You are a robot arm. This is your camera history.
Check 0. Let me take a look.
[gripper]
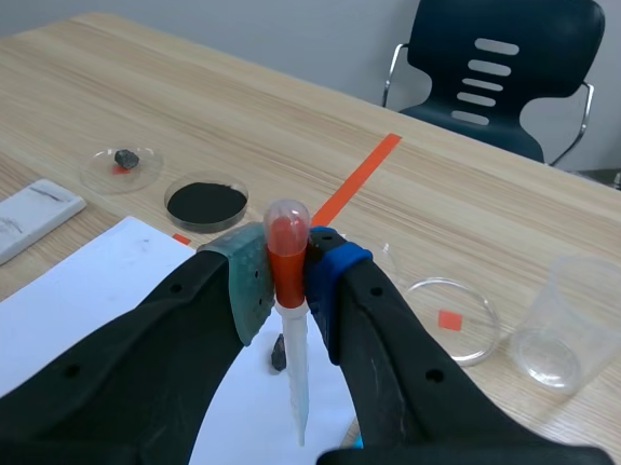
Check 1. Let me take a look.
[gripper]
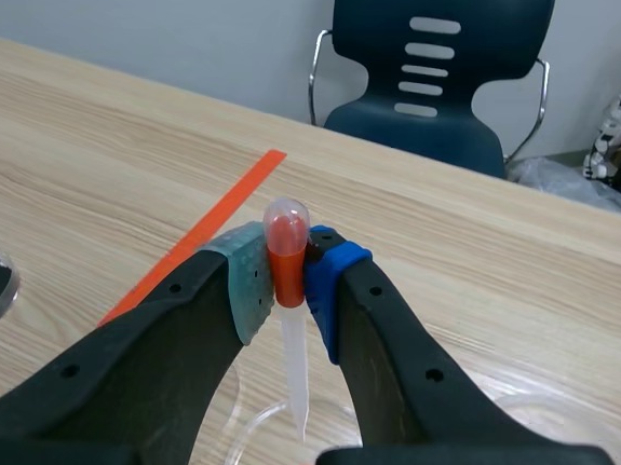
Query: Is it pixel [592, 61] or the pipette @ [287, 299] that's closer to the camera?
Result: The pipette @ [287, 299].
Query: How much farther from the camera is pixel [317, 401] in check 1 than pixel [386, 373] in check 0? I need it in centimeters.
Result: 18.9 centimetres.
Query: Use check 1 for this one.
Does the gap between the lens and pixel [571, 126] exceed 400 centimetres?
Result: Nope.
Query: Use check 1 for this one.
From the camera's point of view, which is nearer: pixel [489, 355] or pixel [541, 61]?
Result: Pixel [489, 355].
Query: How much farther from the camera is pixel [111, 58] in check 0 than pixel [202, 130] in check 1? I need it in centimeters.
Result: 24.1 centimetres.
